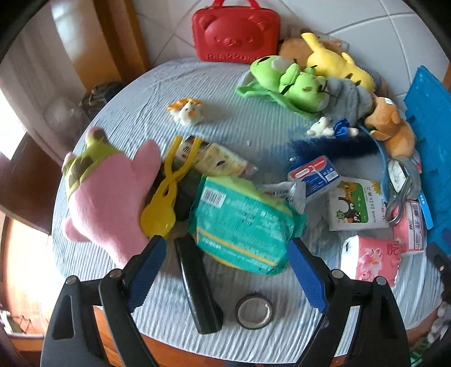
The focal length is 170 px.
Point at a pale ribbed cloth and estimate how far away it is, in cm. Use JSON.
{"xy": [214, 85], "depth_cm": 44.7}
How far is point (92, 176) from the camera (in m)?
0.19
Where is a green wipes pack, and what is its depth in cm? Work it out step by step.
Position in the image: (242, 223)
Opposite edges: (223, 264), (259, 190)
Apparent span = sqrt((259 - 223)**2 + (264 - 190)**2) = 82 px
Physical span ~ 10.7 cm
Depth = focal length * physical span / apparent span = 170 * 10.7 / 82 = 22.2 cm
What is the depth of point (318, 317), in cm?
18.8
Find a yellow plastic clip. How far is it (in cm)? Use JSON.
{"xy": [166, 195], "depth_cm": 25.1}
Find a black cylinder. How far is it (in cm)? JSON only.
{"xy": [197, 288], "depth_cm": 20.7}
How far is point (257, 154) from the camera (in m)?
0.33
